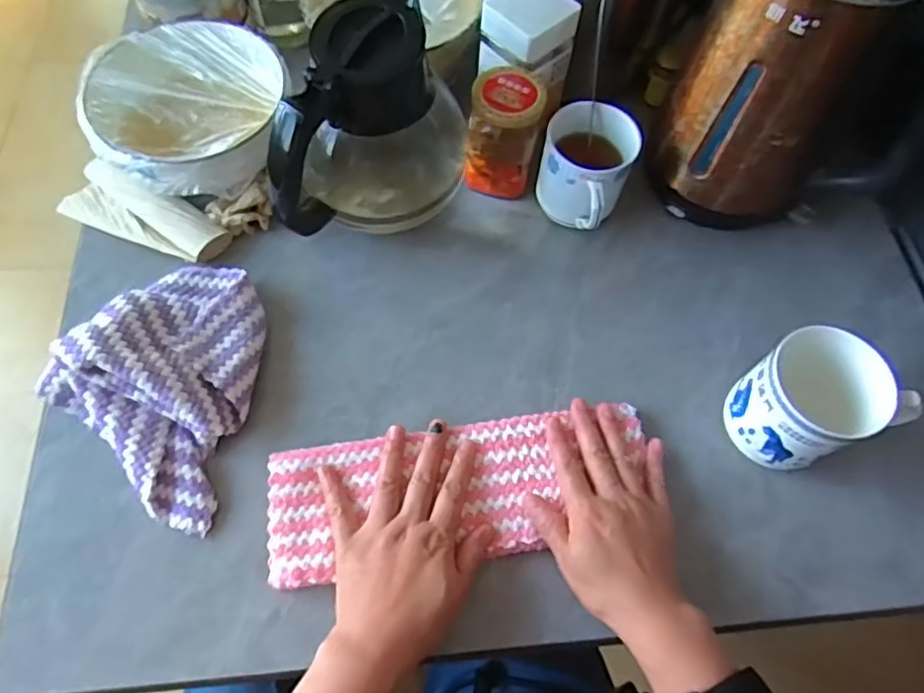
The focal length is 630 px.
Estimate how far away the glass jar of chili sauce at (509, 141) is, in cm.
58.0
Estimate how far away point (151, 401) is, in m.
0.453
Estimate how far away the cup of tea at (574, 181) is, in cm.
56.5
